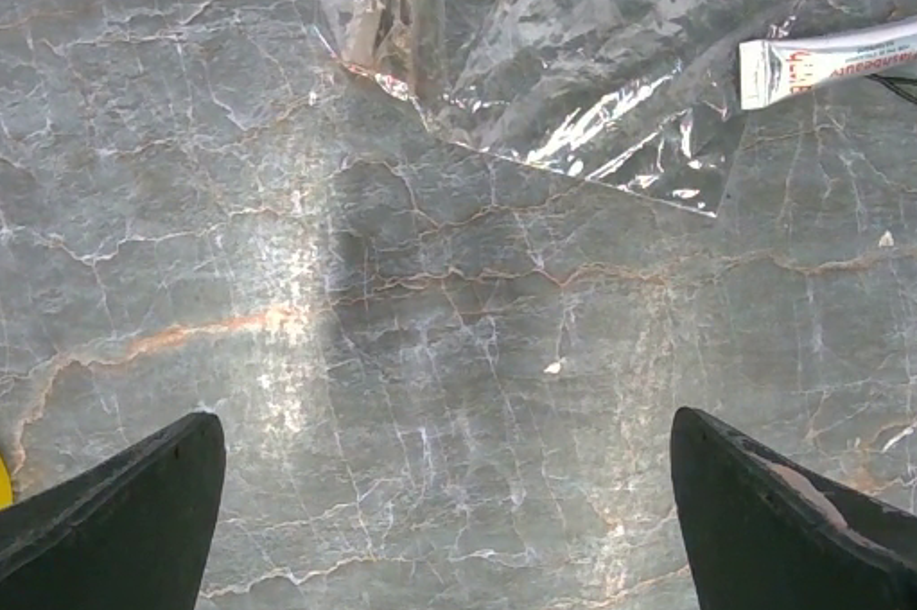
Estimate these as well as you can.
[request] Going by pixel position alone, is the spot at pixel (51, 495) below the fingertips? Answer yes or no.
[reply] Yes.
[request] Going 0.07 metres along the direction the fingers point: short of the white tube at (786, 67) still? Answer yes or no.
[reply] Yes.
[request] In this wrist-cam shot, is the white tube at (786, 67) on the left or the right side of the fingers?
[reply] That's right.
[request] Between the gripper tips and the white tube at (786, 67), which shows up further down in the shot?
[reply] The gripper tips are further down in the shot.
